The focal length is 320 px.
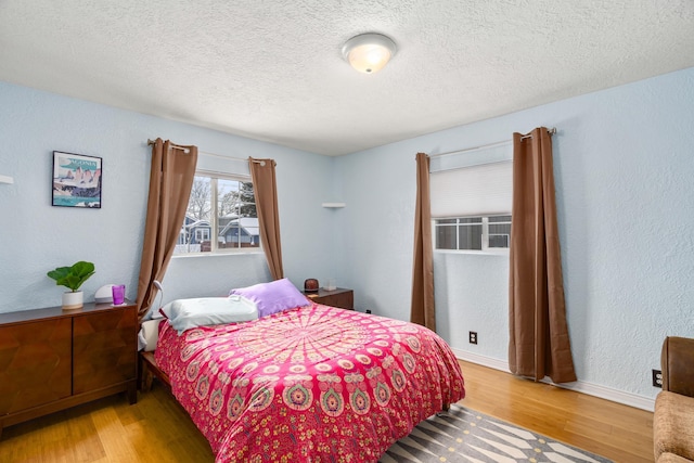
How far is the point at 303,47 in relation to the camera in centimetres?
194

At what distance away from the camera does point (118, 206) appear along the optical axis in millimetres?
2846

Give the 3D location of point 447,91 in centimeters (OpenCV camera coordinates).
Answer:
(81, -113, 257)

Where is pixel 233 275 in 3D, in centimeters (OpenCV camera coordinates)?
(-127, 50, 355)

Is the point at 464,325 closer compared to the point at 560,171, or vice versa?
the point at 560,171

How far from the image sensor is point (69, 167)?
2605 millimetres

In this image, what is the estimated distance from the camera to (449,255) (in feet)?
11.4

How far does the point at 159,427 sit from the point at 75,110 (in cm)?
260

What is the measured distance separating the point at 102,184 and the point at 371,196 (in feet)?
9.39

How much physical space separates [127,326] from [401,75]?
284 centimetres

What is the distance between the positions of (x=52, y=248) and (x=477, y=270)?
3.77 meters

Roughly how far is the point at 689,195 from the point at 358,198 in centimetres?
313

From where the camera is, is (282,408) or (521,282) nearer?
(282,408)

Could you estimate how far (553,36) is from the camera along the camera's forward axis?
1852mm

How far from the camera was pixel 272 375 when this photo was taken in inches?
65.6

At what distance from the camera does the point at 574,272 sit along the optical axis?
2707 mm

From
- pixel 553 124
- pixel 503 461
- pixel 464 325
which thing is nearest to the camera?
pixel 503 461

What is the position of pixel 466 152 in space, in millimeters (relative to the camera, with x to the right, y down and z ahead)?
(1262, -834, 3342)

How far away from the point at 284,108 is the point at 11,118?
6.66 feet

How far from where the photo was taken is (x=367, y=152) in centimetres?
430

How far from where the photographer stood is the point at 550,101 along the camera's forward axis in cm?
279

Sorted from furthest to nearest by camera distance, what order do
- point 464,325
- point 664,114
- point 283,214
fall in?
1. point 283,214
2. point 464,325
3. point 664,114

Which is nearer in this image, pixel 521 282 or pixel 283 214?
pixel 521 282
